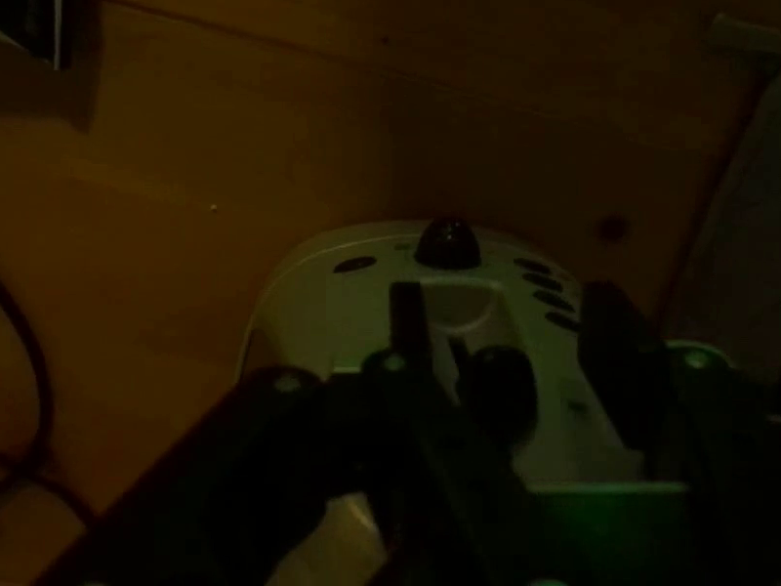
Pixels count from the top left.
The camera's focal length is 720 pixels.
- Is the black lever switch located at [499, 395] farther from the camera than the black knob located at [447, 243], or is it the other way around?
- The black knob
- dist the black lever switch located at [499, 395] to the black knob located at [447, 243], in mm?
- Around 90 millimeters
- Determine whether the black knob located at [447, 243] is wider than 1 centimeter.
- Yes
